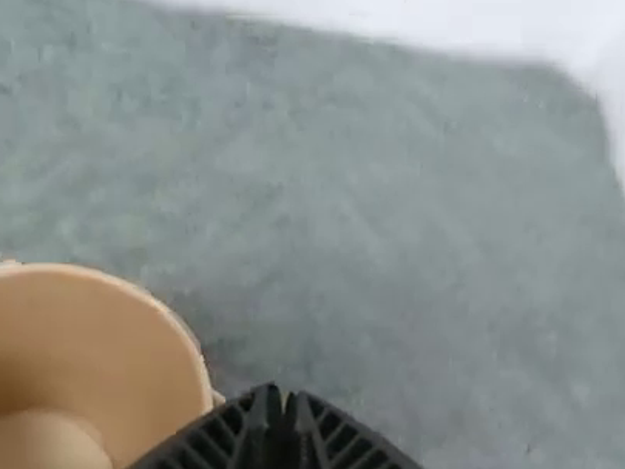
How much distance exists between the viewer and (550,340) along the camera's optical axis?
447mm

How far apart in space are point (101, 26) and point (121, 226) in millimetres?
152

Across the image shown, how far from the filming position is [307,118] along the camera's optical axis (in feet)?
1.58

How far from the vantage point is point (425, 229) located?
46.4 centimetres

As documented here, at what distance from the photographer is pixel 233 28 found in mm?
504

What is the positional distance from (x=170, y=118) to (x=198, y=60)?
5.5 centimetres

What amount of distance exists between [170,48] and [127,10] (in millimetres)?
40

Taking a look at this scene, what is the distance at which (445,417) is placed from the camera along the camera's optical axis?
0.39 meters

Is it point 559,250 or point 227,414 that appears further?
point 559,250

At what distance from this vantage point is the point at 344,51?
0.53 m

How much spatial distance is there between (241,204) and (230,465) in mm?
326

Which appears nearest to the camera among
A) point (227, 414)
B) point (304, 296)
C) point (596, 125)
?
point (227, 414)

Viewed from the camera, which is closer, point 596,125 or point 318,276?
point 318,276

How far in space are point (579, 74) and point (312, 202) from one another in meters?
0.30

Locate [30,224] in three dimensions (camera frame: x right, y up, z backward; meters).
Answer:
(-0.150, 0.005, -0.375)

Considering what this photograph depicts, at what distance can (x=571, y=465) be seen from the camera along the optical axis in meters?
0.41

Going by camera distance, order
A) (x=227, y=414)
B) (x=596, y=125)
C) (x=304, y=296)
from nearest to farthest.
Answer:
(x=227, y=414), (x=304, y=296), (x=596, y=125)

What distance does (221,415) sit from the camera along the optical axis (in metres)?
0.12

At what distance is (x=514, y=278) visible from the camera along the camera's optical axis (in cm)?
46.6

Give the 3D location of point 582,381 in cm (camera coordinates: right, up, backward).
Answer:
(17.1, -9.3, -43.9)

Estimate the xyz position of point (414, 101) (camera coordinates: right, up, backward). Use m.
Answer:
(0.075, 0.098, -0.526)

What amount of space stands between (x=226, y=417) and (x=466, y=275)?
35.3 centimetres

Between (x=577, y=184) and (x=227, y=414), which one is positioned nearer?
(x=227, y=414)
